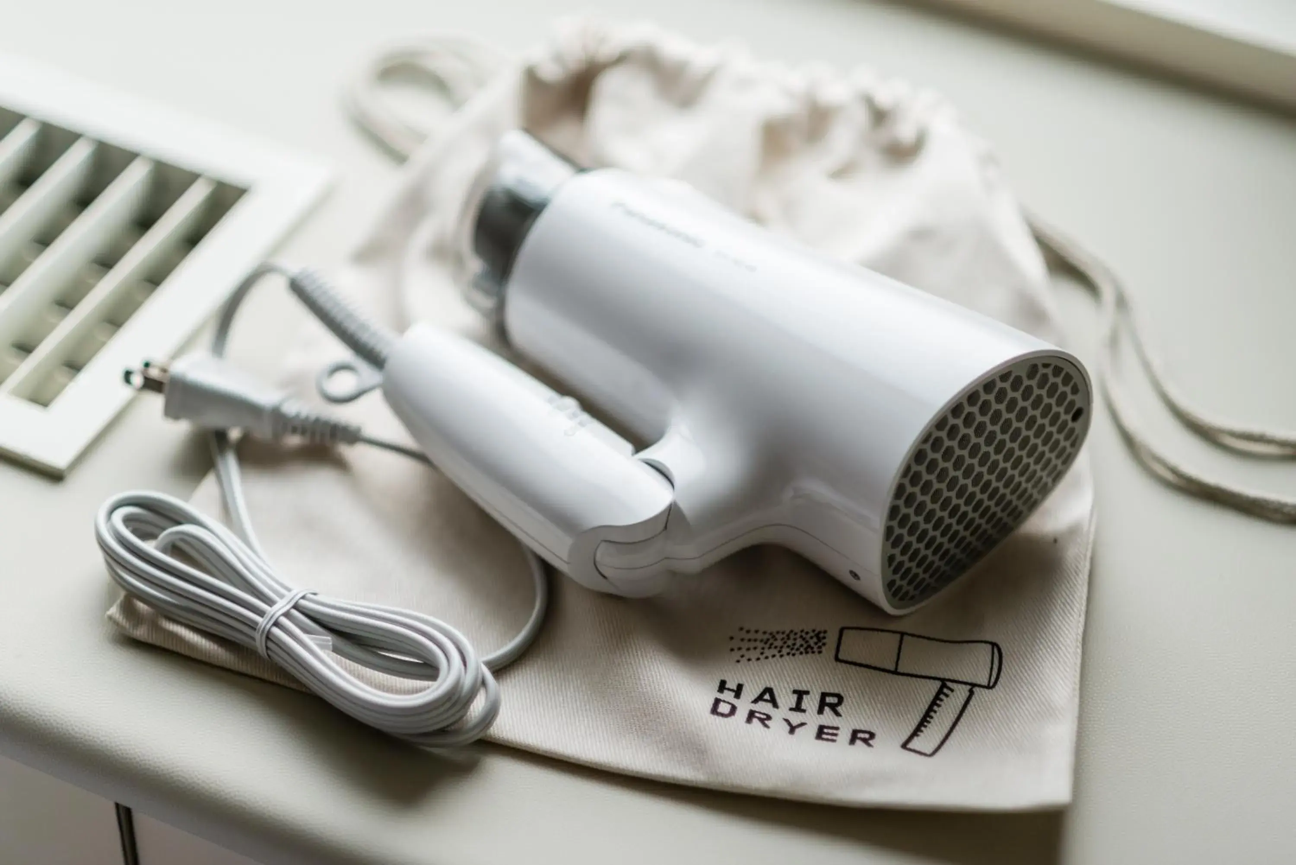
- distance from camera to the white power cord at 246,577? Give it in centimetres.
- Close to 48.9 centimetres.
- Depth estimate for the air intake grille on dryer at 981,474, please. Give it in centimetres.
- Looks like 48.8 centimetres.
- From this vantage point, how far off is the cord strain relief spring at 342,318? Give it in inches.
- It's roughly 21.6 inches from the lens.
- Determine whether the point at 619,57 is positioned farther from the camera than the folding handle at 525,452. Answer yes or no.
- Yes.
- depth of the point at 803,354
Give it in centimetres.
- Its depth is about 49.0 centimetres.
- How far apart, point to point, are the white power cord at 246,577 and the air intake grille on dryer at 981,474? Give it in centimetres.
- Looks like 19.7 centimetres.
